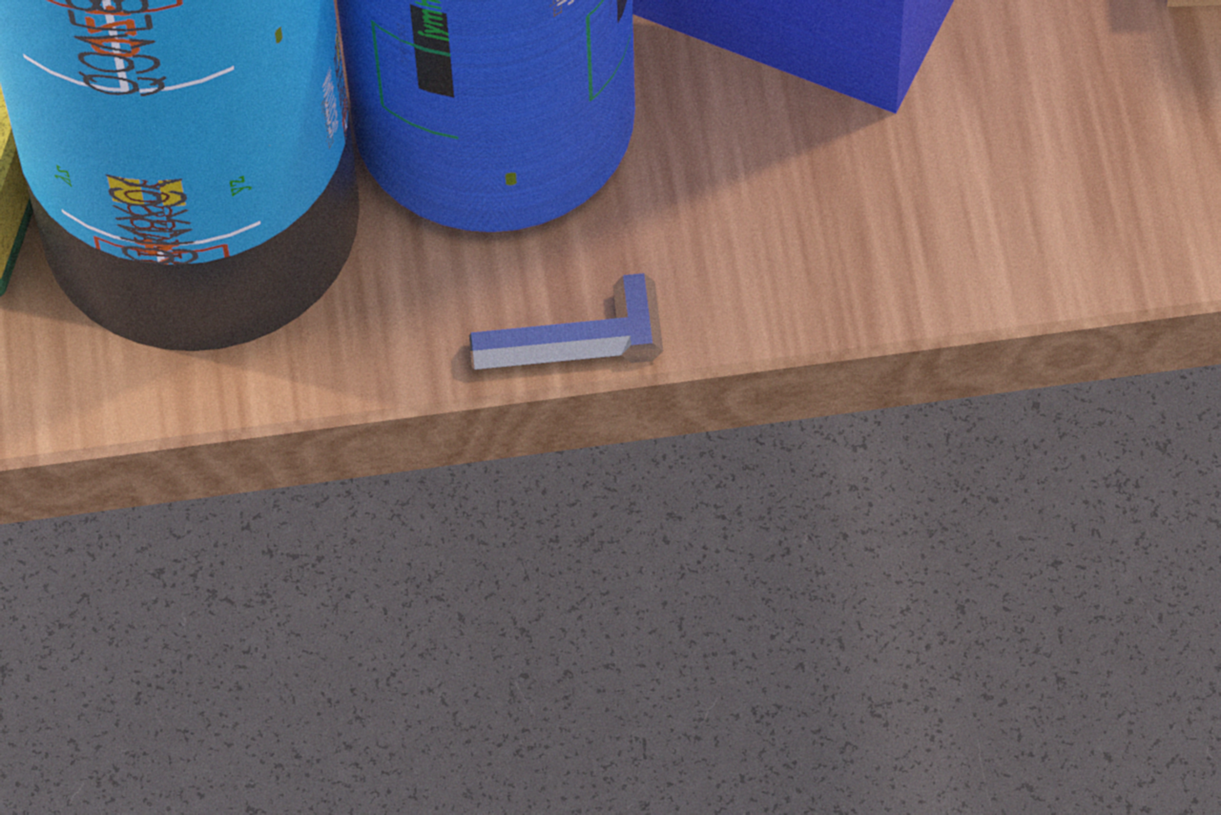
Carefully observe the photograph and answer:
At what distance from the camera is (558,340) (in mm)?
1019

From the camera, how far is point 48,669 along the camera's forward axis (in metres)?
1.80

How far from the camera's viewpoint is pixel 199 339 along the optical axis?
1024 millimetres

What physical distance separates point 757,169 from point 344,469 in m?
0.12

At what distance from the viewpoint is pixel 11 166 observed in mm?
1021

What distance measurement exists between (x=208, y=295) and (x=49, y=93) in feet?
0.27

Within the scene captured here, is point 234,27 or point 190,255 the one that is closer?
point 234,27

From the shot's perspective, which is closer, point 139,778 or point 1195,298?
point 1195,298

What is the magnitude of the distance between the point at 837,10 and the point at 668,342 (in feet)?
0.28

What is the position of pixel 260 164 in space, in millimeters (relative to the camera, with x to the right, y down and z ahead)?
(-77, -53, 970)

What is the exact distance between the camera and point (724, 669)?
5.898ft

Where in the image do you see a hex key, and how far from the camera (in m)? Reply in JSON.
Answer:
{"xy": [581, 337], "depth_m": 1.019}

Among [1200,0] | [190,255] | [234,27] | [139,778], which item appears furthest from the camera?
[139,778]

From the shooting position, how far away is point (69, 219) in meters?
0.99

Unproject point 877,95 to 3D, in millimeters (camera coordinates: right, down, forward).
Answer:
(64, -74, 1054)

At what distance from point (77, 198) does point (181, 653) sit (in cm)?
84.1

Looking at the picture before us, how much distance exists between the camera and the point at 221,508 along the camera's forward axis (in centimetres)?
183.8

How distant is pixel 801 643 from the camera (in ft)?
5.91
